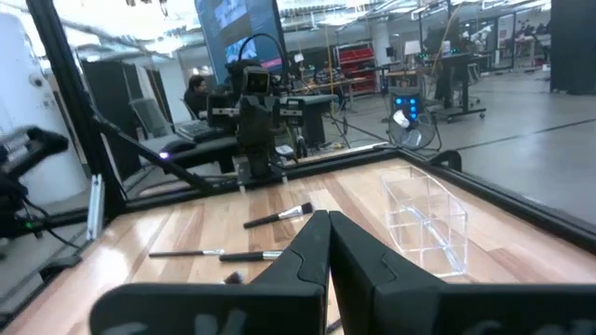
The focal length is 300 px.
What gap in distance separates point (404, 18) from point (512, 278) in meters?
4.411

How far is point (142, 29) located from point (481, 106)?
4.715 metres

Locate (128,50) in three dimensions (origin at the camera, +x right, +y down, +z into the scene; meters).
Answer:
(-2.175, -1.536, 3.845)

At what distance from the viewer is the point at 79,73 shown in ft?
2.089

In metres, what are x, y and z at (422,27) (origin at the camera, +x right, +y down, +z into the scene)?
(1.648, -1.901, 3.991)

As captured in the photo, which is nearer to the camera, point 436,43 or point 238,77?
point 238,77

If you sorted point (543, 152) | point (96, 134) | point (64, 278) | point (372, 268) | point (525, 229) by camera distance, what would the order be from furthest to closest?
1. point (543, 152)
2. point (96, 134)
3. point (64, 278)
4. point (525, 229)
5. point (372, 268)

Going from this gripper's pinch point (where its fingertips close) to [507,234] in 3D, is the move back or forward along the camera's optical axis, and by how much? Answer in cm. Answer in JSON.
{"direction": "forward", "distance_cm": 29.4}

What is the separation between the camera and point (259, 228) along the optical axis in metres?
0.541

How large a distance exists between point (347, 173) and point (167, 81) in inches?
153.31

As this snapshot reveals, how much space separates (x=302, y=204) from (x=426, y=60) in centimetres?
411.4

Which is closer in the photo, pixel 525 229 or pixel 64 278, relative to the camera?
pixel 525 229

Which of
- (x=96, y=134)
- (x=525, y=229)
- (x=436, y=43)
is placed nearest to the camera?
(x=525, y=229)

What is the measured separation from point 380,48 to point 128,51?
3.295m

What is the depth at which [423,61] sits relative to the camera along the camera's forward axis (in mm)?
4037

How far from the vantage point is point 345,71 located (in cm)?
413.5

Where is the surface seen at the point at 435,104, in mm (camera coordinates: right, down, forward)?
(1885, -907, 4143)

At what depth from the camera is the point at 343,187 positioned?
660 millimetres

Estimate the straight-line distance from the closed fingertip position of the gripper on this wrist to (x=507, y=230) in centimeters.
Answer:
41.9

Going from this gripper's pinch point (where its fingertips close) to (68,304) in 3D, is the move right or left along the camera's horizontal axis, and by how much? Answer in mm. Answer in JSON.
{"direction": "left", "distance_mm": 328}

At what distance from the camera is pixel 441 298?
37 mm

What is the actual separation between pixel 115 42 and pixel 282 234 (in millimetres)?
4328

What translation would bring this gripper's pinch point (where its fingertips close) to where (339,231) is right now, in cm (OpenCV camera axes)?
(0.1, -0.1, -2.3)

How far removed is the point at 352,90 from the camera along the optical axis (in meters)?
4.333

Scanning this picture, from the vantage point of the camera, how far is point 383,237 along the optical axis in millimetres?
447

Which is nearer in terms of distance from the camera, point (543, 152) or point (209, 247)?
point (209, 247)

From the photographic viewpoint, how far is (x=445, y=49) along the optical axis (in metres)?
4.012
